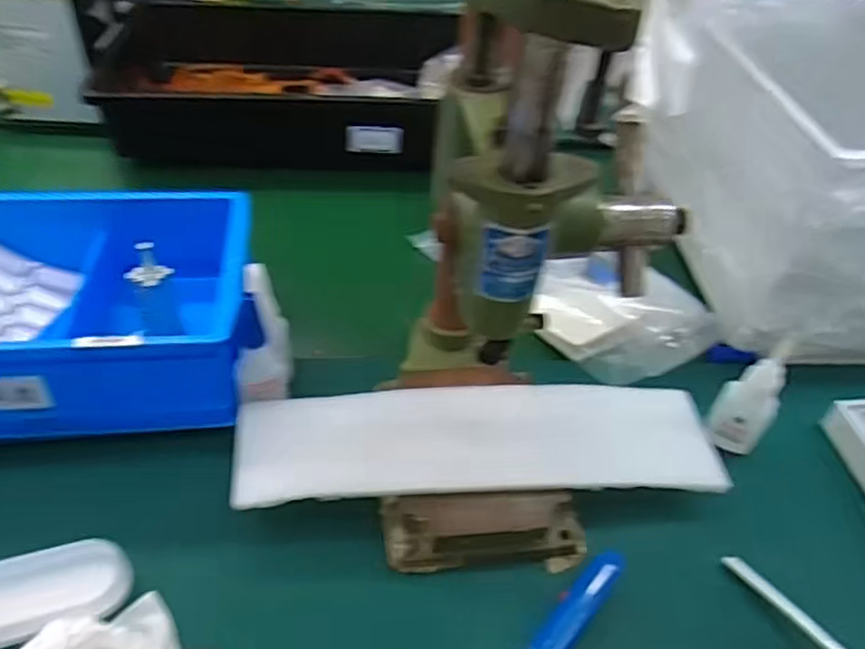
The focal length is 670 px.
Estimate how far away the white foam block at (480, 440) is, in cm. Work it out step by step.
Edges: (234, 452), (707, 436)
Physical size ~ 33.1 cm
Size in pixels = sqrt((707 - 234)**2 + (452 - 436)**2) = 473 px
Depth = focal length * physical size / size in pixels = 670 * 33.1 / 473 = 46.9 cm
